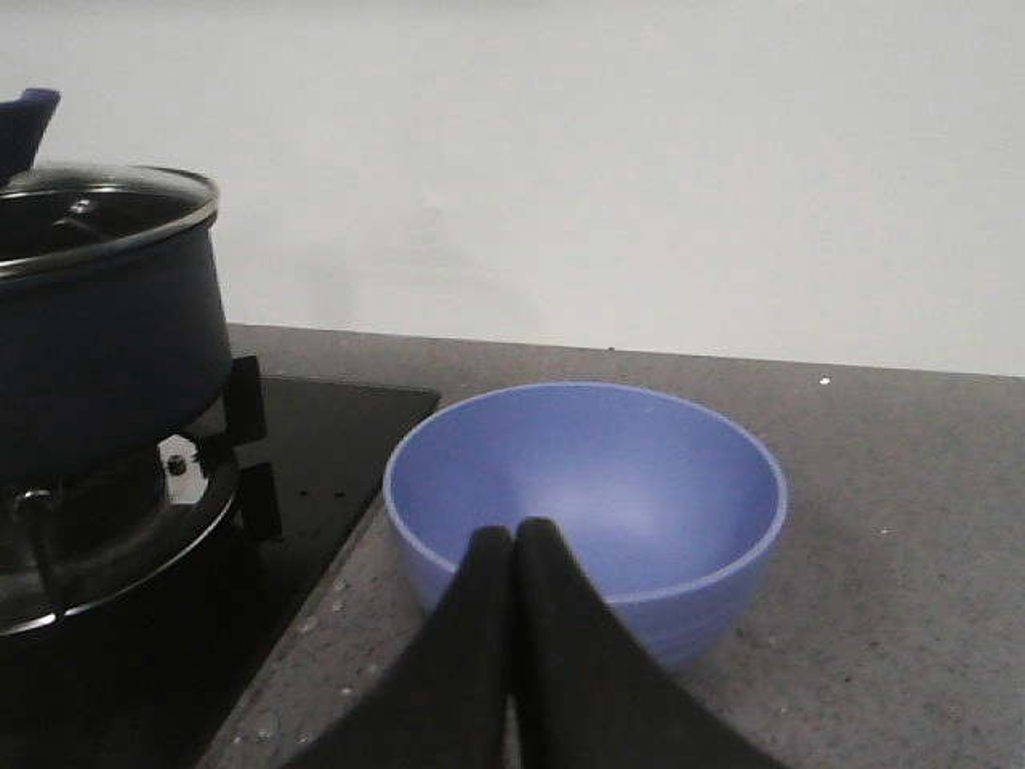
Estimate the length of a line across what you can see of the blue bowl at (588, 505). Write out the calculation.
Physical span ~ 14.2 cm
Edge pixels: (388, 464), (768, 555)
Apparent span = sqrt((768 - 388)**2 + (555 - 464)**2) = 391 px
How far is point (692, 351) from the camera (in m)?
0.60
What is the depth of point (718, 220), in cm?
55.7
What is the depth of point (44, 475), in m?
0.30
